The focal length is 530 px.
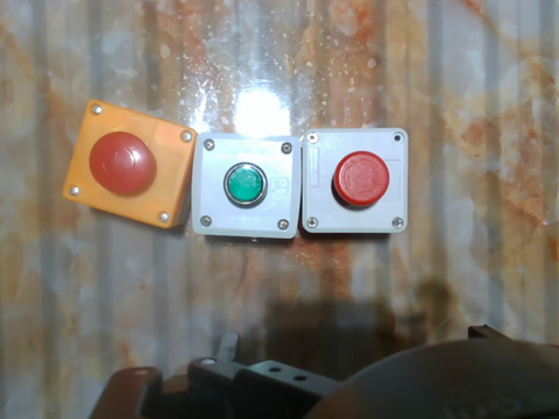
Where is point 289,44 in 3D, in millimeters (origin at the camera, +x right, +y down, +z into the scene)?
(8, -133, 428)

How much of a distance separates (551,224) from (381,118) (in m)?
0.163

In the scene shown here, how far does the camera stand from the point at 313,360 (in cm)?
43.4

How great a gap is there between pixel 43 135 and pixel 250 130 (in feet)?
0.552

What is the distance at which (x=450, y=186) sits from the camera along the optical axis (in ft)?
1.426

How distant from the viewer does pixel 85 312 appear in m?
0.426

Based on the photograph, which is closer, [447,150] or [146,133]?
[146,133]

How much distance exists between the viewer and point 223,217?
13.96 inches

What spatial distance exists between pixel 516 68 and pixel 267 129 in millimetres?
207

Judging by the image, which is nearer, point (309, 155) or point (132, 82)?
point (309, 155)

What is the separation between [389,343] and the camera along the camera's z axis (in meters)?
0.436

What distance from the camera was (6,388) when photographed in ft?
1.390

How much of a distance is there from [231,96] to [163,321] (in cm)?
19.3

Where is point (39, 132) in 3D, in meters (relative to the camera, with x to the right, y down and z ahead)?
(-0.195, -0.063, 0.423)

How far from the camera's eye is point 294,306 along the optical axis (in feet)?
1.419

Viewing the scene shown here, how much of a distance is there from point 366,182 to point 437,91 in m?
0.142

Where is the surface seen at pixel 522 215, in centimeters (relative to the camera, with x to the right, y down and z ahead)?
(19.7, 0.5, 43.7)

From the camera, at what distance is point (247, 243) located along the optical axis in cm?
43.0

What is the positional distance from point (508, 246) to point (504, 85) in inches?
5.12

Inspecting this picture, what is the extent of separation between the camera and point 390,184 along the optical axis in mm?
362

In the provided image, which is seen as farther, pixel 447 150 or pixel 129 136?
pixel 447 150
